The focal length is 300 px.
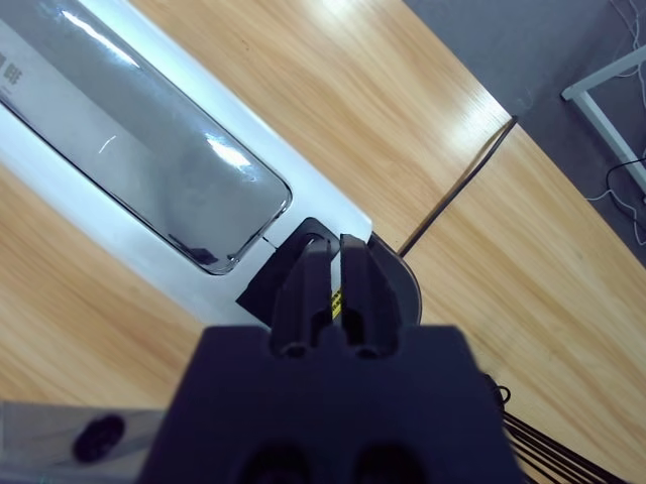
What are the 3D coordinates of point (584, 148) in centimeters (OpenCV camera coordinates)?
(120.1, -51.1, 139.7)

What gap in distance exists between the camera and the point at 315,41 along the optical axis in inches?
14.13

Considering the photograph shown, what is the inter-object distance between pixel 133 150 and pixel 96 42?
4.7cm

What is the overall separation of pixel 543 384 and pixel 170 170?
1.678 ft

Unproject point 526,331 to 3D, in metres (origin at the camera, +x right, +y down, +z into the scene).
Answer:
(0.267, 0.103, 0.409)

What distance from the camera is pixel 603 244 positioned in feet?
1.448

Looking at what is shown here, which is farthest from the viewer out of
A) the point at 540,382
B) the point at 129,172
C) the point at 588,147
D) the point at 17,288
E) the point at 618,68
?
the point at 588,147

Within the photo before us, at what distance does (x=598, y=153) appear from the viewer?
4.643ft

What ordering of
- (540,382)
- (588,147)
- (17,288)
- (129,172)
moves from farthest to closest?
(588,147) → (540,382) → (17,288) → (129,172)

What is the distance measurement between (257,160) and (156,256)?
5.8 cm

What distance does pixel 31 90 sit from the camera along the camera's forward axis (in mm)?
110

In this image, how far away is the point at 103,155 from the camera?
116 mm

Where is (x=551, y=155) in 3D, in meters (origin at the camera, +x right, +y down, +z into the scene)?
(1.003, -0.459, 1.354)

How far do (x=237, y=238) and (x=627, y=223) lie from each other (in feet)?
6.552

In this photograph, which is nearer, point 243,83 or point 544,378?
point 243,83

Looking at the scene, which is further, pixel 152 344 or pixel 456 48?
pixel 456 48

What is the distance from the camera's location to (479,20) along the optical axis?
4.246ft

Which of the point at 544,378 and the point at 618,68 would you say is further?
the point at 618,68

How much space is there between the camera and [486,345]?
1.297ft

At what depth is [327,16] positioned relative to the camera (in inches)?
14.28

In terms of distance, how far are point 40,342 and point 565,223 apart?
65.4 centimetres

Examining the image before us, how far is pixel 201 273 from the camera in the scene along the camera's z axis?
0.125 meters

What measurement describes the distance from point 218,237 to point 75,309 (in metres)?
0.279
